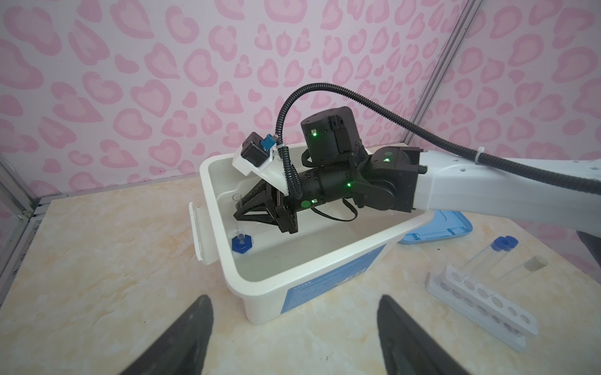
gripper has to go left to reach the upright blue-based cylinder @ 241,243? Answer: Yes.
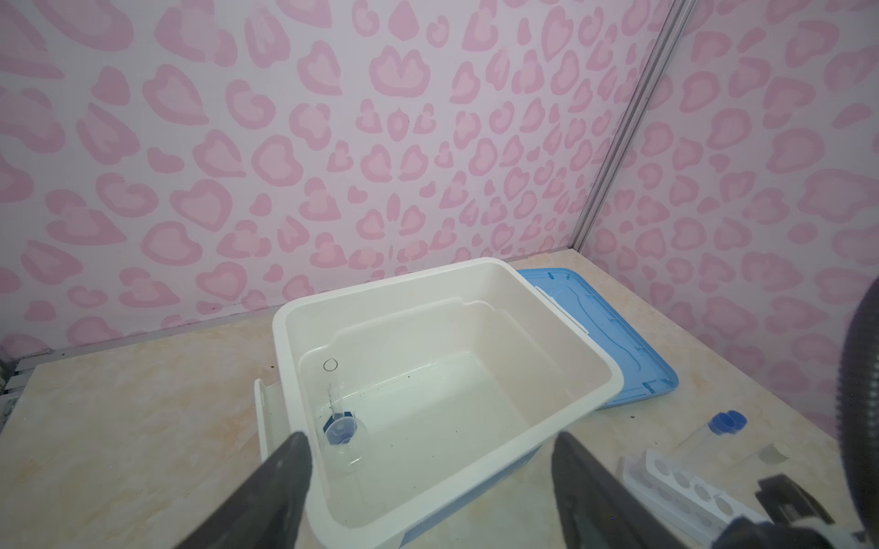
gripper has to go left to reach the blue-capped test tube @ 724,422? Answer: No.
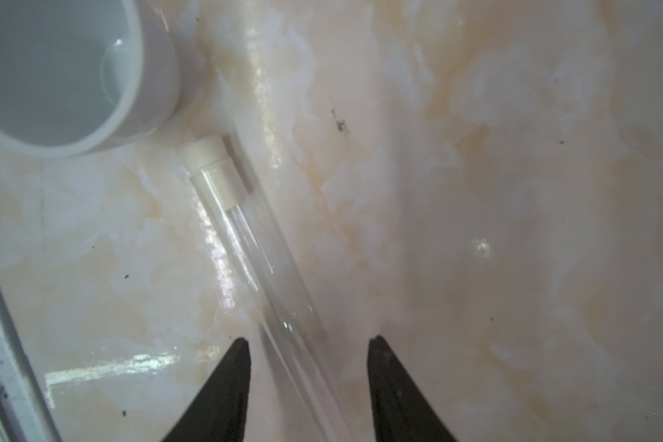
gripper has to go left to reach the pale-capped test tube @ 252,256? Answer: Yes.
